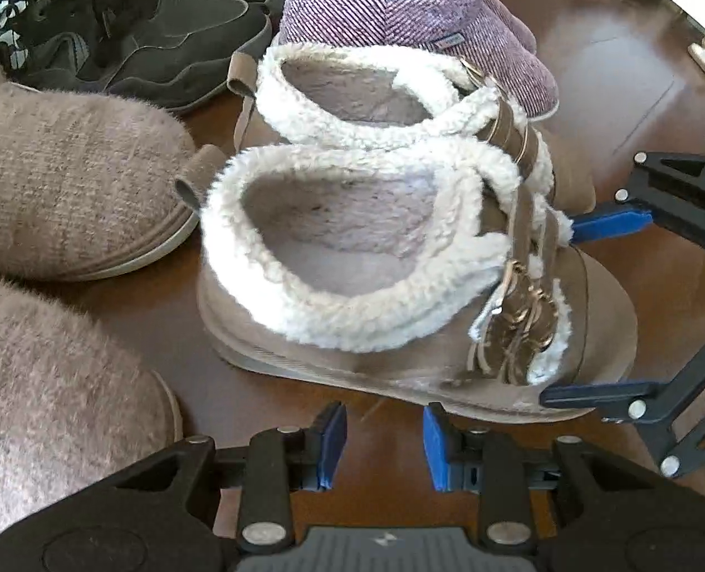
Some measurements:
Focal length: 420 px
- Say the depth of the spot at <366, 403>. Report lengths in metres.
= 0.21
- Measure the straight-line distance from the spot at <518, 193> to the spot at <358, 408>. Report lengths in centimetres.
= 13
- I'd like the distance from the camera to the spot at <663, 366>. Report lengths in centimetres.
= 27
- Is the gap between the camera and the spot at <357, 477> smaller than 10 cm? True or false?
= false
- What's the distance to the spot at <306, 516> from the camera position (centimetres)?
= 19
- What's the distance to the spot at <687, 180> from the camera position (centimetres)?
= 16
